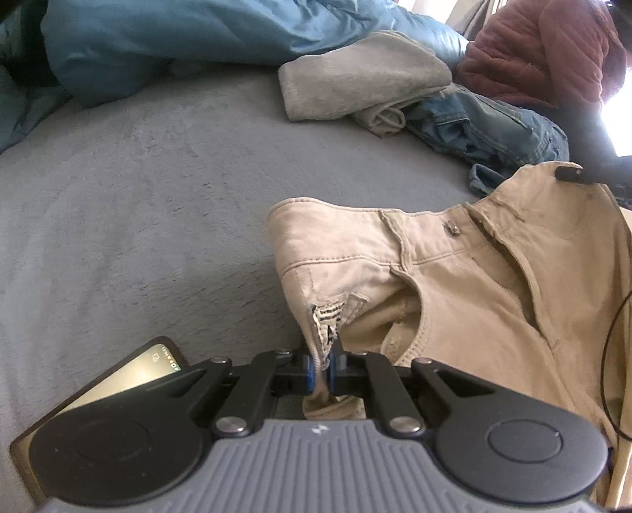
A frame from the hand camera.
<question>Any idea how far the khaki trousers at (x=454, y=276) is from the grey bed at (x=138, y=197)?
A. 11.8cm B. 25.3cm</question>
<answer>B.</answer>
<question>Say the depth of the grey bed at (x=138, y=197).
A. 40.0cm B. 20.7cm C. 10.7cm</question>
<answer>B.</answer>
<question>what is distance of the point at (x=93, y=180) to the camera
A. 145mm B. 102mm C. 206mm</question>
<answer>C.</answer>
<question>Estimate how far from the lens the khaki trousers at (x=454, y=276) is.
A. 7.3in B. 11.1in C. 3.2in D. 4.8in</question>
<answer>A.</answer>
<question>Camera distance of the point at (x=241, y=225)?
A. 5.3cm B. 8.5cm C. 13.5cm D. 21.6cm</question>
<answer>D.</answer>
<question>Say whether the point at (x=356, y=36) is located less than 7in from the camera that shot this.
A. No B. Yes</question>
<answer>A.</answer>
